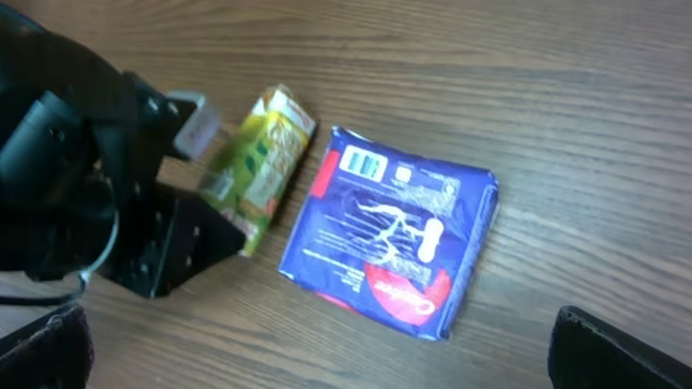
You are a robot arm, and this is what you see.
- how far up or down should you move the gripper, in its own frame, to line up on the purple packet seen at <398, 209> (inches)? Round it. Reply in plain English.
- It's 4 in down.
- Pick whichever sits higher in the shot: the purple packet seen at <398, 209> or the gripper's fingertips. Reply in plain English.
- In the shot, the purple packet seen at <398, 209> appears higher than the gripper's fingertips.
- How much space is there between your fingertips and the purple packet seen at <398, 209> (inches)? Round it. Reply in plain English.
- 10 in away.
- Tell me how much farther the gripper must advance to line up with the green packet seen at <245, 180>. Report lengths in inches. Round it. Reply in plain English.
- About 10 in along the axis.
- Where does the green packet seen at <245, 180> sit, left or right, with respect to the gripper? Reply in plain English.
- Looks like left.
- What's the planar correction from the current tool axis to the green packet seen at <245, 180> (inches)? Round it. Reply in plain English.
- Go 2 in left and 4 in down.
